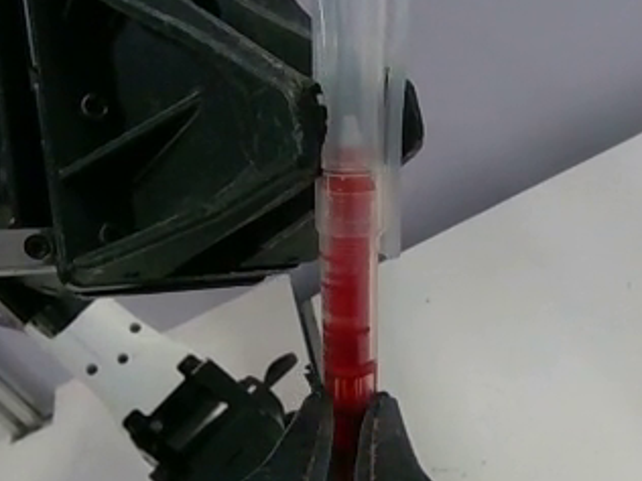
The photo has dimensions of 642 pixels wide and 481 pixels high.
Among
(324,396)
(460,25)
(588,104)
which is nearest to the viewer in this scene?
(324,396)

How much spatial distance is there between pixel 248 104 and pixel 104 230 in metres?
0.060

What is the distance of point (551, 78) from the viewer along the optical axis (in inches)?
29.33

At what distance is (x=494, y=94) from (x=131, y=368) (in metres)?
0.435

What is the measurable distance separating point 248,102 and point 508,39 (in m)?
0.636

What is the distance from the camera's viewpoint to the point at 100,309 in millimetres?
496

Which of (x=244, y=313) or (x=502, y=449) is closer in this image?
(x=502, y=449)

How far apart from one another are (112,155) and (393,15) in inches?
2.89

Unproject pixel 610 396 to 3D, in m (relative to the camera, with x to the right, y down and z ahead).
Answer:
(0.196, 0.106, 0.519)

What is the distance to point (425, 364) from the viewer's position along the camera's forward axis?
0.625 m

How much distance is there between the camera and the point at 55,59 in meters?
0.185

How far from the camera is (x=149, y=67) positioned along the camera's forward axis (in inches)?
6.72

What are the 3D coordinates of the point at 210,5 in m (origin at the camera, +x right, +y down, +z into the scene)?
(-0.025, -0.054, 0.192)

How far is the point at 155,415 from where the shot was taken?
1.533 ft

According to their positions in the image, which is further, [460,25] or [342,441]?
[460,25]

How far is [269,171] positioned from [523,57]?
65.2 cm

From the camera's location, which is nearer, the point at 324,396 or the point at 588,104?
the point at 324,396

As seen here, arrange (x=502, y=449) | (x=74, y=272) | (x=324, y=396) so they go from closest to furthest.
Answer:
(x=324, y=396) < (x=74, y=272) < (x=502, y=449)

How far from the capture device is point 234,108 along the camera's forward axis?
139mm

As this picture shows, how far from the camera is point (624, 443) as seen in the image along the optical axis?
0.486 meters

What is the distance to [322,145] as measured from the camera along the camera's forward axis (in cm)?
12.5

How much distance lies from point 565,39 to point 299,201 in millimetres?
643

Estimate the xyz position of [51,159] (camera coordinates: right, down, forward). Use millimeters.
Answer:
(-58, -17, 178)
